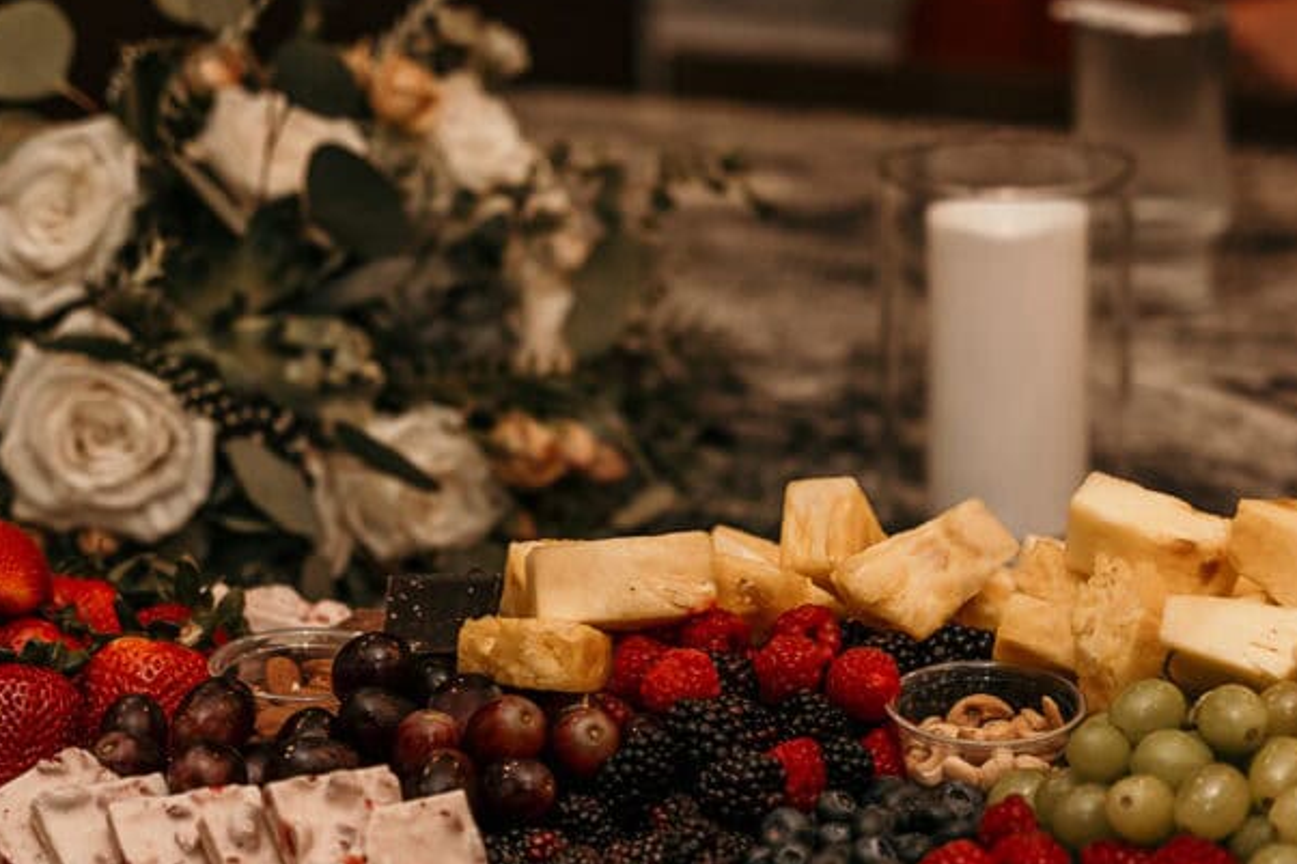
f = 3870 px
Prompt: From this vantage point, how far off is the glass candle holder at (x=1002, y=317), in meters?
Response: 1.572 m

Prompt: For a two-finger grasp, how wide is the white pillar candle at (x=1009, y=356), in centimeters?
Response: 6.1 cm

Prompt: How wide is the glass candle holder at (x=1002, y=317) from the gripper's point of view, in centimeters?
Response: 10.0 cm

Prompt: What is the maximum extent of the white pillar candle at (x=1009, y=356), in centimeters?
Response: 13.5 cm

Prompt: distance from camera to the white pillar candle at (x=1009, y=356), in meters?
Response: 1.578 m

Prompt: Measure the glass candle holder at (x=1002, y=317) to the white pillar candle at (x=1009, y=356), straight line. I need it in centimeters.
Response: 1.6 cm

